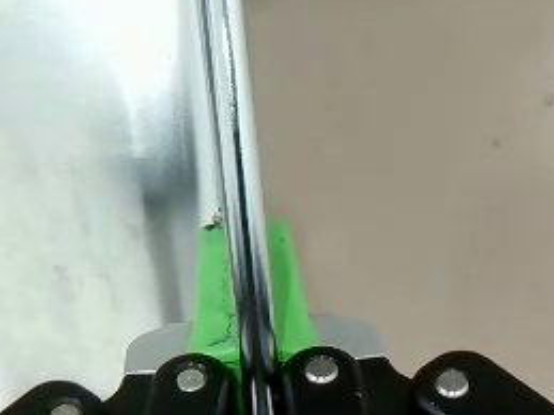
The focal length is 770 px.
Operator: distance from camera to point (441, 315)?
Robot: 0.329 m
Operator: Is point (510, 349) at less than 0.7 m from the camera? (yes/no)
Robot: Yes
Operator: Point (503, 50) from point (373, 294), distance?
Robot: 0.115 m
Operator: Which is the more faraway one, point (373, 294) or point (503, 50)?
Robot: Point (373, 294)
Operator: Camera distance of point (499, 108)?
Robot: 0.288 m
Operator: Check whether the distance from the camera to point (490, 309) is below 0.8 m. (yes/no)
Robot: Yes
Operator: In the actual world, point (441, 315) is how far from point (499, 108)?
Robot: 0.095 m
